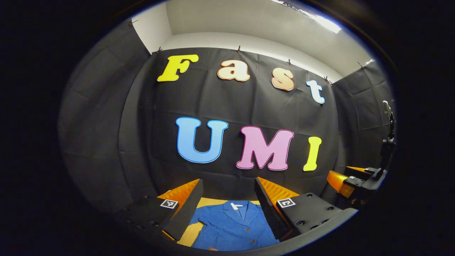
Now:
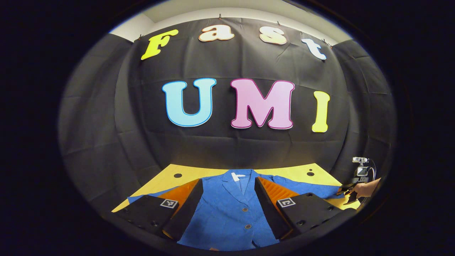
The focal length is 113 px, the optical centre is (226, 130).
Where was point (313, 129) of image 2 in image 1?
[304, 169]
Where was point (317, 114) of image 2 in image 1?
[309, 156]
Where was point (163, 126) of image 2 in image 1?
[169, 155]
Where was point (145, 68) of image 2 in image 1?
[160, 92]
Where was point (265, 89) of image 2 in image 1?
[269, 137]
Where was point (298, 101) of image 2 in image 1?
[294, 146]
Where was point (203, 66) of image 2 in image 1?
[218, 107]
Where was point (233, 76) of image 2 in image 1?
[244, 122]
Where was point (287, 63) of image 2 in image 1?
[290, 112]
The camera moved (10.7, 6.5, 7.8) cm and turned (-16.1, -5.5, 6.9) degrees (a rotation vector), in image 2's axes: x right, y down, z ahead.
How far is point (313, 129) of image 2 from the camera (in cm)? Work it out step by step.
In image 1: (304, 169)
Lens distortion: too large to triangulate
Depth by eye ≈ 53.3 cm
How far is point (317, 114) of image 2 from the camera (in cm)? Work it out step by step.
In image 1: (309, 156)
Lens distortion: too large to triangulate
Depth by eye ≈ 50.3 cm
